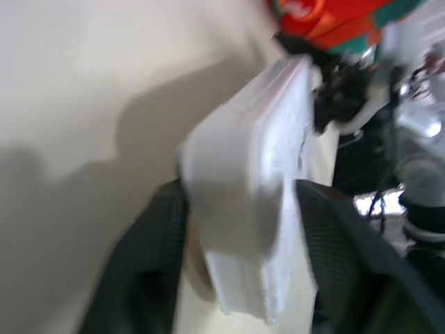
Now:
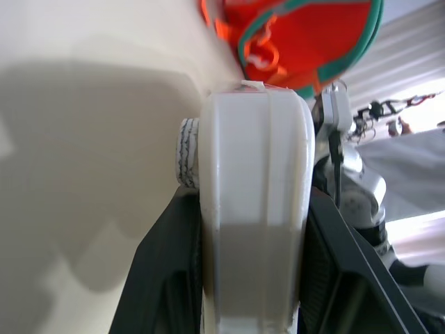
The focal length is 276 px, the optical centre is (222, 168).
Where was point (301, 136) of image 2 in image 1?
moved
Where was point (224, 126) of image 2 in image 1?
moved
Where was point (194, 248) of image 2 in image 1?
on the gripper
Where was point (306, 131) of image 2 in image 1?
moved
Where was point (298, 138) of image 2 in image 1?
moved
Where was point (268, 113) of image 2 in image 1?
moved
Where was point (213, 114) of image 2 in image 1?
moved
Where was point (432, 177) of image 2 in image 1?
out of view
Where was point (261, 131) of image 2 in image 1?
moved
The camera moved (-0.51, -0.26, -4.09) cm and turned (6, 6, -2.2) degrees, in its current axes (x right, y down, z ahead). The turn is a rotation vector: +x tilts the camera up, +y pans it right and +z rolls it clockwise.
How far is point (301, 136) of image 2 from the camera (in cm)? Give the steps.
Match in image 1: it moved, so can't triangulate
Depth: about 6.1 cm
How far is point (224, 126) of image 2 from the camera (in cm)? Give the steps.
Match in image 1: it moved, so can't triangulate
Depth: about 6.2 cm
